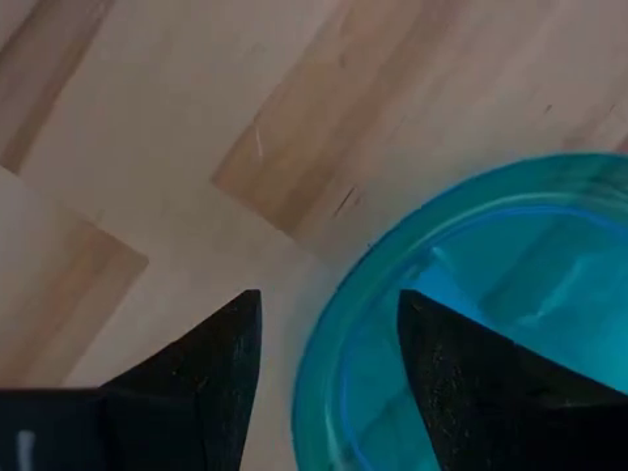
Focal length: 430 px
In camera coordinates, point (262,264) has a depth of 12.5 cm.
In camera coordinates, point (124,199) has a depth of 11.4 cm.
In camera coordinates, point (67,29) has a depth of 10.1 cm.
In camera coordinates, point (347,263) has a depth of 12.9 cm.
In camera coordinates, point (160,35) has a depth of 10.5 cm.
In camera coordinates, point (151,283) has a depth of 12.1 cm.
